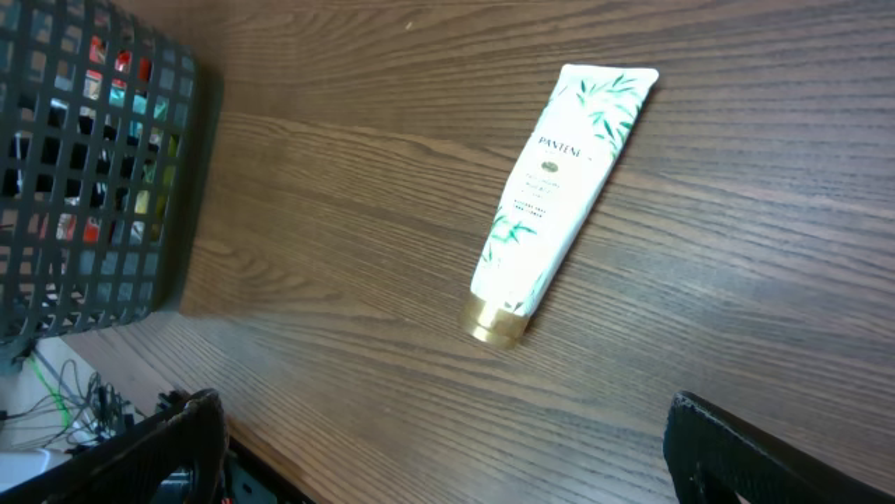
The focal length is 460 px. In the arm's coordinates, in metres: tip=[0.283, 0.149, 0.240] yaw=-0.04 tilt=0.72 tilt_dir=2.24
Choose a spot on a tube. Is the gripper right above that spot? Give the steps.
Tube: at (585, 123)
Going straight down, the gripper lands at: (624, 330)
Gap right in the picture ~ -0.019 m
Gap up in the picture ~ 0.141 m
Picture right, in the arm's axes = (cos(yaw), sin(yaw)) = (cos(-0.04), sin(-0.04)) = (0.999, -0.040)
Picture up, in the arm's axes = (-sin(yaw), cos(yaw)) = (0.040, 0.999)
Move = gap right * picture right + gap up * picture up = -0.019 * (0.999, -0.040) + 0.141 * (0.040, 0.999) = (-0.013, 0.142) m
New position = tip + move = (0.283, 0.149) + (-0.013, 0.142) = (0.270, 0.291) m
Length of the move = sqrt((-0.013)**2 + 0.142**2) = 0.143 m
Lined up (within 0.02 m)? 0.143 >= 0.02, so no
